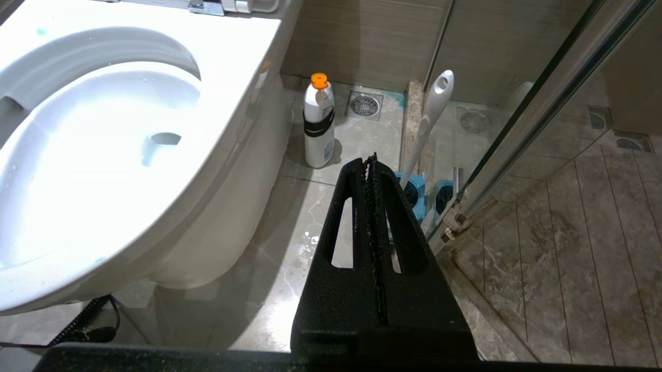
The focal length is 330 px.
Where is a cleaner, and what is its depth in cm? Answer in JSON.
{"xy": [318, 124], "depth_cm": 71.0}
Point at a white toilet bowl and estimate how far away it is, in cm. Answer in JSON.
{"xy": [98, 150], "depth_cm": 55.7}
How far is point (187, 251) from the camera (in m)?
0.579
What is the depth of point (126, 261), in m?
0.350
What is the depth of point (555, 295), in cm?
68.8
